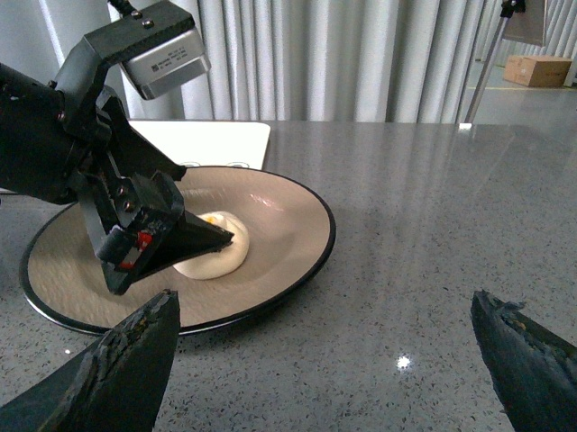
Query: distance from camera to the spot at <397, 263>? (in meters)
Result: 0.312 meters, roughly.
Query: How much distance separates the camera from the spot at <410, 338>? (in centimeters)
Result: Around 23.9 centimeters.
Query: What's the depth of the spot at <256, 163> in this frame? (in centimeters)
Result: 50.6 centimeters.
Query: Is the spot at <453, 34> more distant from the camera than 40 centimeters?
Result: Yes.
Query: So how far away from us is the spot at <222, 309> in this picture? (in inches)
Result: That's 7.9 inches.
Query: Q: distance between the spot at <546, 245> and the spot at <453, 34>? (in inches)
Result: I get 17.7 inches.
